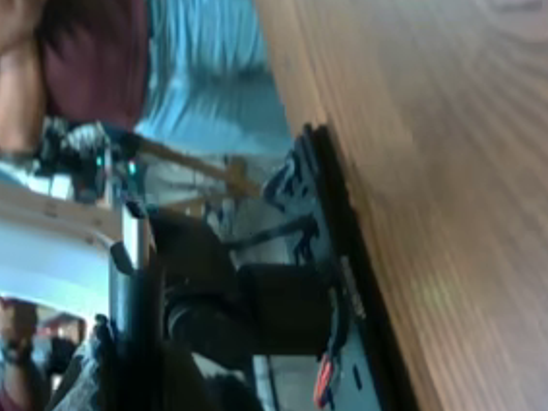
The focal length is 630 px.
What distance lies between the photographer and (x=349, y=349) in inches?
16.94

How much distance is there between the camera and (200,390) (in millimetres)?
78

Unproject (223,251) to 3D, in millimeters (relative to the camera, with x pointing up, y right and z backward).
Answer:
(-28, -32, -396)

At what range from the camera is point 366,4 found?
48.6 cm

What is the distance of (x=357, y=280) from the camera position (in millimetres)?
451

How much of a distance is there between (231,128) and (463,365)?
2.804 feet

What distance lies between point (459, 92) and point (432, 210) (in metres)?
0.07

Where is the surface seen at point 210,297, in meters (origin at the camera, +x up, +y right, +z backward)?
(-0.054, -0.039, -0.376)

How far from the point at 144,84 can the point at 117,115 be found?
0.09 meters

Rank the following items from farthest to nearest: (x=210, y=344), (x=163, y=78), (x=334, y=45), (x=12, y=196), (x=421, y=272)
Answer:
(x=163, y=78), (x=334, y=45), (x=421, y=272), (x=210, y=344), (x=12, y=196)

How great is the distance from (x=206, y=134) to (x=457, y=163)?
838mm

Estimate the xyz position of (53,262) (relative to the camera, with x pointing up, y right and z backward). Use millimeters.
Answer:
(-32, -121, -335)

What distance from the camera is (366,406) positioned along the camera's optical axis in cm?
41.2

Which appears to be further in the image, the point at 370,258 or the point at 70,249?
the point at 370,258

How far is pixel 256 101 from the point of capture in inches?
45.53

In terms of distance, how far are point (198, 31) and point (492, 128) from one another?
0.80m

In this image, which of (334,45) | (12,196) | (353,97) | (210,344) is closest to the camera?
(12,196)

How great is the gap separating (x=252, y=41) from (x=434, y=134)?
73.6 centimetres

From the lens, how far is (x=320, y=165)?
0.51 metres

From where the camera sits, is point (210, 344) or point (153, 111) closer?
point (210, 344)

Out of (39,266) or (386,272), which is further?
(386,272)

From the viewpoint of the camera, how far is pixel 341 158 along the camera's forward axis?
1.686 ft

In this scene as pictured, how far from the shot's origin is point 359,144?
48.9 centimetres
